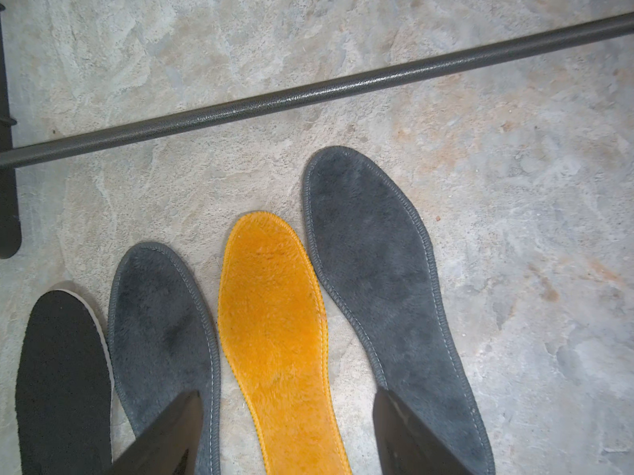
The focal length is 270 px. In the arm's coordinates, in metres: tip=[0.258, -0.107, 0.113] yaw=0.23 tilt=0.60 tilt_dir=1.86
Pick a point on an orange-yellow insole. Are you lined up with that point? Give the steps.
Orange-yellow insole: pixel (271, 312)
Where the gripper would land if lowered vertically: (294, 340)
Gap right in the image: about -0.017 m
Gap up in the image: about 0.019 m
Image right, in the arm's axes = (cos(yaw), sin(yaw)) = (cos(0.23), sin(0.23)) = (0.974, 0.228)
Image up, in the arm's axes = (-sin(yaw), cos(yaw)) = (-0.228, 0.974)
Move = gap right * image right + gap up * image up = -0.017 * (0.974, 0.228) + 0.019 * (-0.228, 0.974) = (-0.021, 0.015) m
Target = tip + move = (0.258, -0.107) + (-0.021, 0.015) = (0.237, -0.092) m
Distance to move = sqrt((-0.021)^2 + 0.015^2) = 0.026 m
Lined up (within 0.02 m)? 0.026 >= 0.02, so no
